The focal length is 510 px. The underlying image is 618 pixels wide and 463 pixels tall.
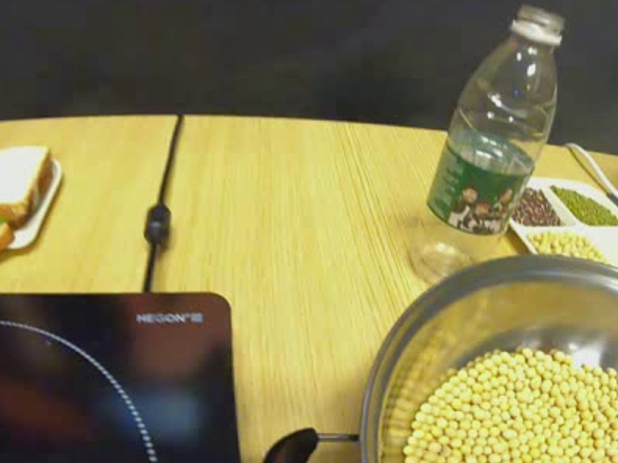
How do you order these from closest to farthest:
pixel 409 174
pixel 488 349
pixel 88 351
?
pixel 88 351 → pixel 488 349 → pixel 409 174

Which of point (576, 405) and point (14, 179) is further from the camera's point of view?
point (14, 179)

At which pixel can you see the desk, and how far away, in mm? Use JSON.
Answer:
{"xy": [309, 204], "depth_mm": 429}

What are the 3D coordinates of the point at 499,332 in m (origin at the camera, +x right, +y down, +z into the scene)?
(0.115, 0.069, 0.282)

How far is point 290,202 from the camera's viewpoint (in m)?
0.43

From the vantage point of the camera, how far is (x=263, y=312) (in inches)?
12.72

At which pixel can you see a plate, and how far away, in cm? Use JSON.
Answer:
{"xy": [36, 219], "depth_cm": 36.3}

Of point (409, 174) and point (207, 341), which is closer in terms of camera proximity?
point (207, 341)

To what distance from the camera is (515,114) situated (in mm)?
278

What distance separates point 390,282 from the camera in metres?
0.36

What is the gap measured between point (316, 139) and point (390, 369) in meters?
0.37

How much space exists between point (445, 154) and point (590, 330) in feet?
0.55

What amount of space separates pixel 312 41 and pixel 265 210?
0.836 feet

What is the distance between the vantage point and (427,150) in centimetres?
54.3

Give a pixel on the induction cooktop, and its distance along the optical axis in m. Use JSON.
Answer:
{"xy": [11, 438], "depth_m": 0.184}

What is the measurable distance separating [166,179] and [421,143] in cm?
28.9

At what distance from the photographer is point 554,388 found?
27.0cm

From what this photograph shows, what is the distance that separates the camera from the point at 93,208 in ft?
1.28

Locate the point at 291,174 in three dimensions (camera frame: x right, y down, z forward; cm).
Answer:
(-1.7, -6.1, 46.7)

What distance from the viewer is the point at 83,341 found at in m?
0.24
